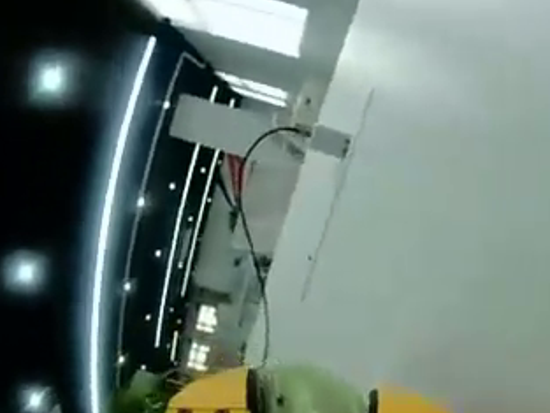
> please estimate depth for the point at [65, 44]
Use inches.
The point at [65, 44] sits about 104.6 in away.
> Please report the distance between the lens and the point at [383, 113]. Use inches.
That's 13.6 in.
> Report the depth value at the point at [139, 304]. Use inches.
Approximately 210.7 in.
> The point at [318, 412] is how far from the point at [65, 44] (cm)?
Approximately 349.8 cm.
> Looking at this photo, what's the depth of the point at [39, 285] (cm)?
Depth: 317.9 cm.
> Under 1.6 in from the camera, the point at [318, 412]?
nope
